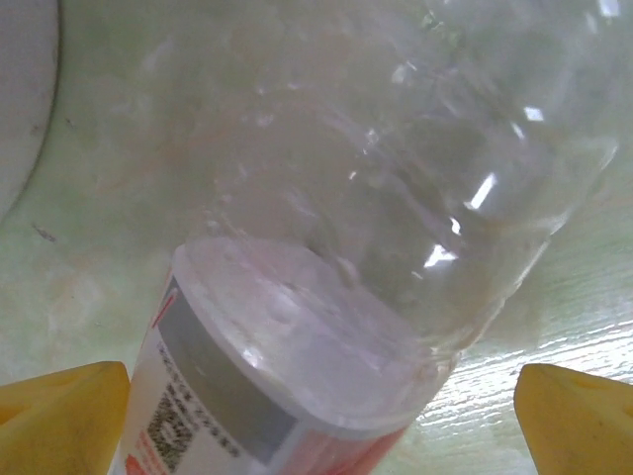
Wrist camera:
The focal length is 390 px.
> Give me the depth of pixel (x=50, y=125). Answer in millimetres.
I'd say 142mm.
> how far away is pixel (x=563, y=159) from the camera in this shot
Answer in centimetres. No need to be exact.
It's about 11cm away.
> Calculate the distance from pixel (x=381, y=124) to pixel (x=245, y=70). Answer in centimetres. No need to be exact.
Best guess: 5cm.
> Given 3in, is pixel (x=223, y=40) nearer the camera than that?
No.
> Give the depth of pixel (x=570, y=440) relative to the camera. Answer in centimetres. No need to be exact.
Looks like 7cm.
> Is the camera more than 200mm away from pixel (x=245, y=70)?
No.
